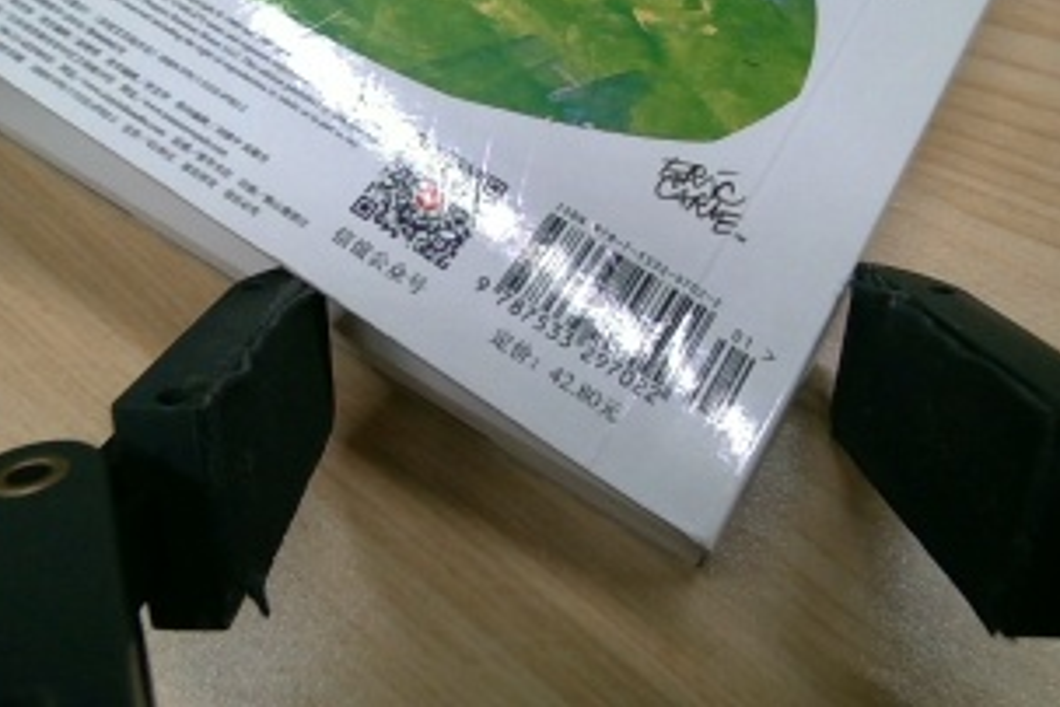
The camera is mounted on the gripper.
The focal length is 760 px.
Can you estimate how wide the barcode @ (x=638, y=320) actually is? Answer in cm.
Maybe 1.2 centimeters.
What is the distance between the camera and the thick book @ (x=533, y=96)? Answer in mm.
Somewhere near 104 millimeters.
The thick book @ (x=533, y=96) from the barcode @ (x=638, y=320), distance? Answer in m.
Around 0.036 meters, point to point.
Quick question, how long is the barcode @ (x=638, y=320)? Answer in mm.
Maybe 29 millimeters.
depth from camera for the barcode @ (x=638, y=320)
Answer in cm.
The barcode @ (x=638, y=320) sits about 8.8 centimeters away.
